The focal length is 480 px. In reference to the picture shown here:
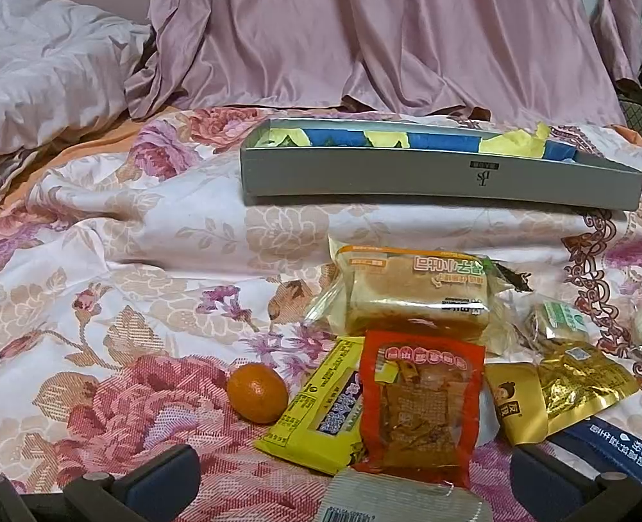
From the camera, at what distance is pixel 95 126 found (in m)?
0.776

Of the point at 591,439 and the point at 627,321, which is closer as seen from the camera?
the point at 591,439

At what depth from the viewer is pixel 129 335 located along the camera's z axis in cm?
30.1

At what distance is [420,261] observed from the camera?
323 mm

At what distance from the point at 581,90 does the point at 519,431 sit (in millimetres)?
1032

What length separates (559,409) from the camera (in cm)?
24.2

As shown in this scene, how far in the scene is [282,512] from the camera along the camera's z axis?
0.197 meters

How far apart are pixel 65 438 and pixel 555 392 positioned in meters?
0.290

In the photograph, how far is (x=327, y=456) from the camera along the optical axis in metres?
0.228

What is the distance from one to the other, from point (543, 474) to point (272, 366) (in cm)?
21.8

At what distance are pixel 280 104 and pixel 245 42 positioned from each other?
0.646 feet

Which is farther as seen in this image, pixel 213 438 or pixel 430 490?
pixel 213 438

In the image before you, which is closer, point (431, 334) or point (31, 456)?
point (31, 456)

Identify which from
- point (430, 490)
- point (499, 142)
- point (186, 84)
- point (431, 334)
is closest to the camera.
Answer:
point (430, 490)

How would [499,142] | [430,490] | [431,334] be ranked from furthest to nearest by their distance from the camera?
[499,142] > [431,334] > [430,490]

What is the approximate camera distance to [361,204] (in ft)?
1.223

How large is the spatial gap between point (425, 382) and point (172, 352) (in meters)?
0.161

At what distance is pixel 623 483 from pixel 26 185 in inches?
28.67

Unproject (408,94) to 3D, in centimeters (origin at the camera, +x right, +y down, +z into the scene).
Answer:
(17.1, -34.0, 92.2)

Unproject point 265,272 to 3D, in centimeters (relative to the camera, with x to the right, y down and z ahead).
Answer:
(-4.4, 0.9, 38.0)

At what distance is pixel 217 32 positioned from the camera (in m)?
1.009

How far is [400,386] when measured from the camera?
0.846 feet

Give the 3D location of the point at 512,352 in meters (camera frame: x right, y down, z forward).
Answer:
(0.136, 0.062, 0.318)
